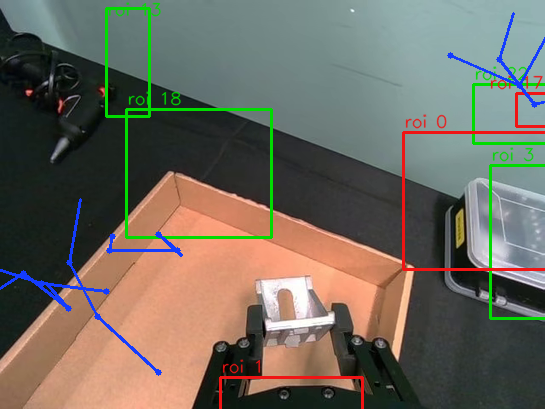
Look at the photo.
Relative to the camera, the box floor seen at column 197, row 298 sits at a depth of 248 mm.
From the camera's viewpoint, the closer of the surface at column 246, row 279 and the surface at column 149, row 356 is the surface at column 149, row 356.
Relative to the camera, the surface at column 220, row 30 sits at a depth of 632 mm.
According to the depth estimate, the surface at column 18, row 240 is 264 mm from the camera.
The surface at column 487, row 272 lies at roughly 243 mm from the camera.
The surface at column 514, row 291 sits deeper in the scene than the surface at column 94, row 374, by 40 mm.
